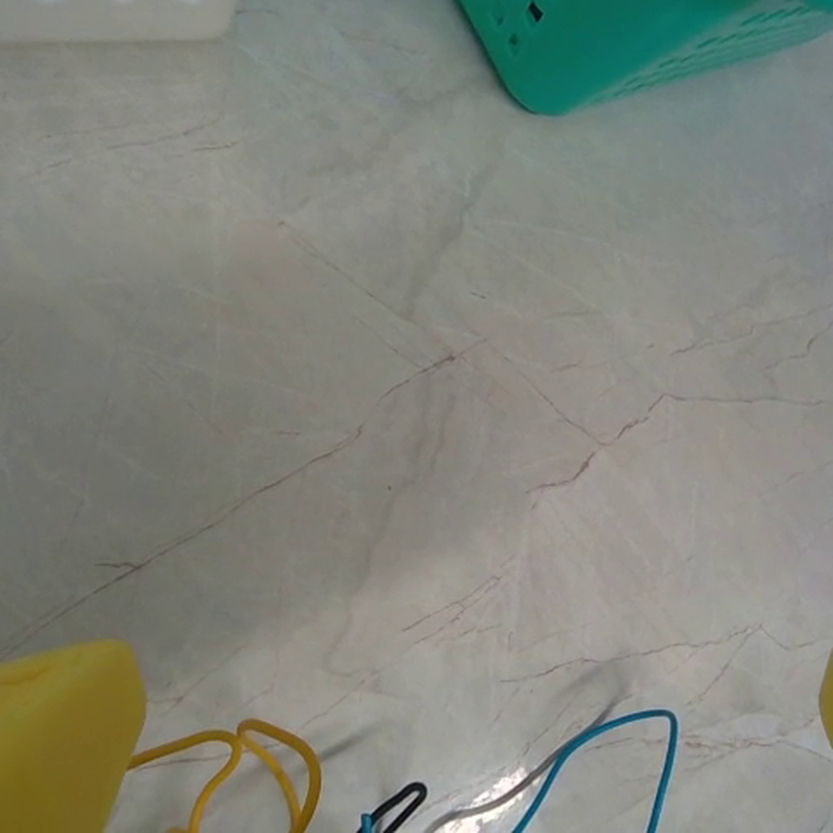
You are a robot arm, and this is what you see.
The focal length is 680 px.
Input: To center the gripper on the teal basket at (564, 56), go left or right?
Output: right
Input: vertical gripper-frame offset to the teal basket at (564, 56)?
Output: up: 8.1 centimeters
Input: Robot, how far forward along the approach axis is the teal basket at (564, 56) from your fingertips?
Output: roughly 15.6 centimeters
